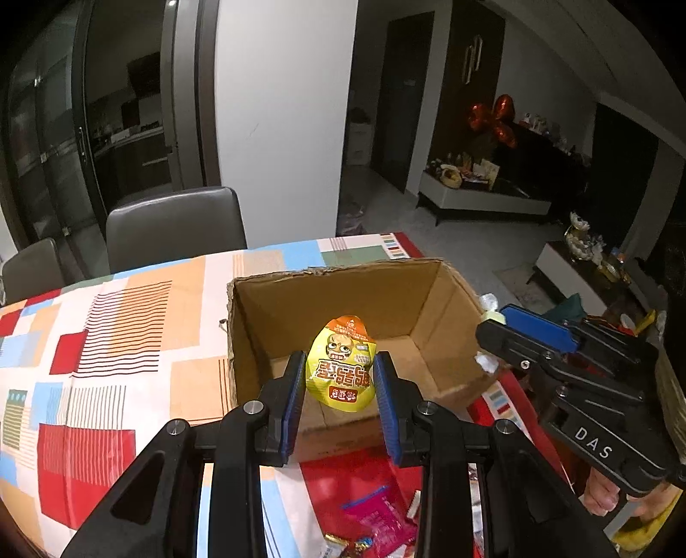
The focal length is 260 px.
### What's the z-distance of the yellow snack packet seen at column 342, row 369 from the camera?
11.2 cm.

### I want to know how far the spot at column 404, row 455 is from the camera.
6.5 cm.

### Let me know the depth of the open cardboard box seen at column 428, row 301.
32.2 cm.

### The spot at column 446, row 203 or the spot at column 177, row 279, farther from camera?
The spot at column 446, row 203.

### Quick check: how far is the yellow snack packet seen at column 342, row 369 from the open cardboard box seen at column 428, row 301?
23.9 cm.

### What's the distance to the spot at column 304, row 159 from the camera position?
113.4 cm.

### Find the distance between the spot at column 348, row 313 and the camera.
30.4 cm.

